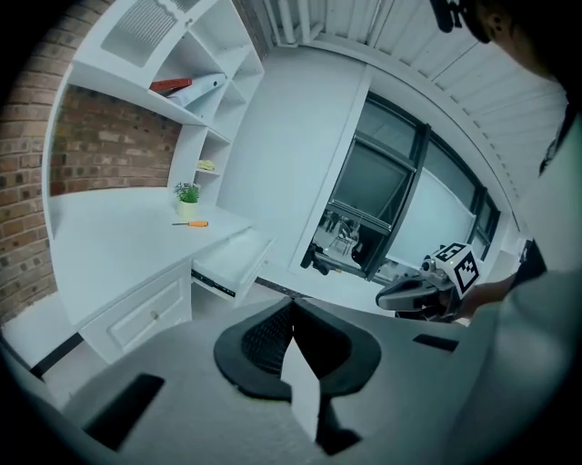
Q: How far from the camera would you say the point at 279,292 is in metres?
A: 1.45 m
Q: Work out how far the point at 351,288 is from the camera's viewpoint. [metres]
A: 1.44 m
Q: Tell me how far into the scene the point at 253,216 sits, measured from the camera. [metres]
A: 1.27 m
Q: The point at 406,259 is how far from the camera in metres?
A: 1.54 m
Q: Say which is nearer to the lens: the point at 255,194 or the point at 393,243.
A: the point at 255,194
Q: What's the camera's distance to the point at 302,240 in metres?
A: 1.30 m
